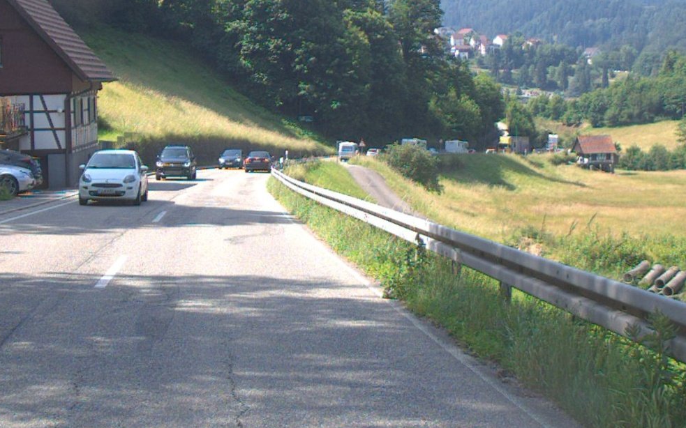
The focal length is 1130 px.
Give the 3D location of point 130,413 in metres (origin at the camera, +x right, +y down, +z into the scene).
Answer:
(-1.28, 1.14, 6.76)

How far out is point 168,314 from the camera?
10.8 metres

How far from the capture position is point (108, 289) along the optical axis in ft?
41.1

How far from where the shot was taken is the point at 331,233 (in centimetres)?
1990

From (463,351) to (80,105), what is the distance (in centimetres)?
3796

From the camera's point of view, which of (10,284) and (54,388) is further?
(10,284)

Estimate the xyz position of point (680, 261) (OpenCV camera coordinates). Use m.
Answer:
(19.74, 2.63, 68.21)

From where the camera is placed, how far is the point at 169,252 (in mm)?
17138

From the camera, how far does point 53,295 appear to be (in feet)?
39.2

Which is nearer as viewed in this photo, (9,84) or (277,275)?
(277,275)

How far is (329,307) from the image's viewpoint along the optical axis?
11.5 meters

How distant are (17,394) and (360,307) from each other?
195 inches

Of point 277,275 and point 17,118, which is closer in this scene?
point 277,275

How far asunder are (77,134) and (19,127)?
116 inches

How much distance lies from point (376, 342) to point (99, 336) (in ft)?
7.58

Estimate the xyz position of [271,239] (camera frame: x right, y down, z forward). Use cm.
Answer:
(-128, 43, 1998)

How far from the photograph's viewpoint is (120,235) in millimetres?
20503

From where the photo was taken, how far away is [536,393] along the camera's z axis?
754 centimetres

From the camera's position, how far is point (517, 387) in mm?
7854

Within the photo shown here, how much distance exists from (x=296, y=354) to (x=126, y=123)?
66.0m

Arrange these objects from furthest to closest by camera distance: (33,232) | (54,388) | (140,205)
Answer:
(140,205), (33,232), (54,388)

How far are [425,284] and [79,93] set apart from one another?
32.4m

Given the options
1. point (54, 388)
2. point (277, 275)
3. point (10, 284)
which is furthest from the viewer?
point (277, 275)
